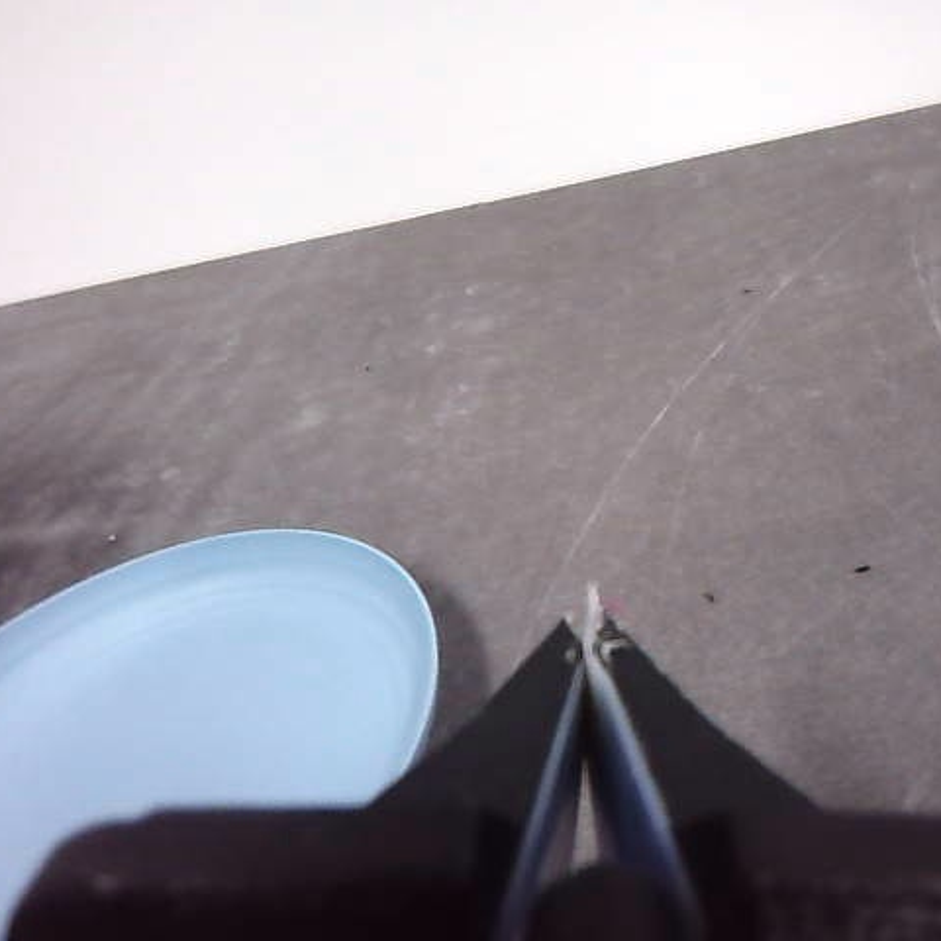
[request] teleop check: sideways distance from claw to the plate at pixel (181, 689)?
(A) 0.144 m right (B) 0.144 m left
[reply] B
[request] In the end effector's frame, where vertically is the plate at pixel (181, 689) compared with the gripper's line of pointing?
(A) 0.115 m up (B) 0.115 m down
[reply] B
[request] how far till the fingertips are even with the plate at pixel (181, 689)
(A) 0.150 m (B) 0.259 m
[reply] A
